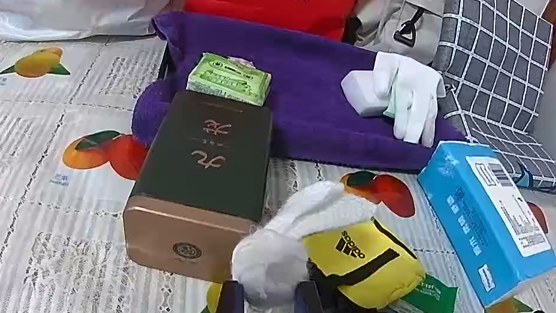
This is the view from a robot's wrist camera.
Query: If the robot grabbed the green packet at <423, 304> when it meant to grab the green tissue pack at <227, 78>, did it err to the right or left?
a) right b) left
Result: a) right
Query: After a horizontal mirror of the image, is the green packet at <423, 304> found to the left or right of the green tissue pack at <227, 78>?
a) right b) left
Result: b) left
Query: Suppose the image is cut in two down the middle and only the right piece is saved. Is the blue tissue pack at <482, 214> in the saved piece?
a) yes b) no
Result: a) yes
